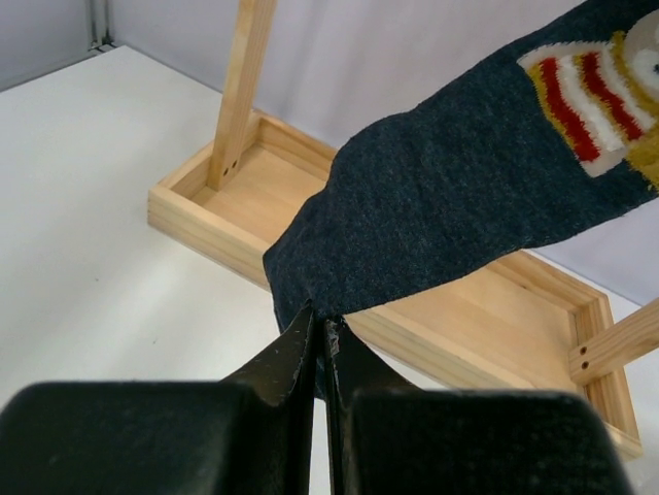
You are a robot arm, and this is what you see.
Between pixel (70, 126) and pixel (566, 143), the one lying at greater depth is pixel (70, 126).
Between pixel (117, 105) and pixel (202, 246), the one lying at greater depth is pixel (117, 105).
Between pixel (282, 307) and pixel (115, 364), the one lying at greater depth is pixel (115, 364).
A string stretched from pixel (117, 105) to pixel (566, 143) would measure 59.6cm.
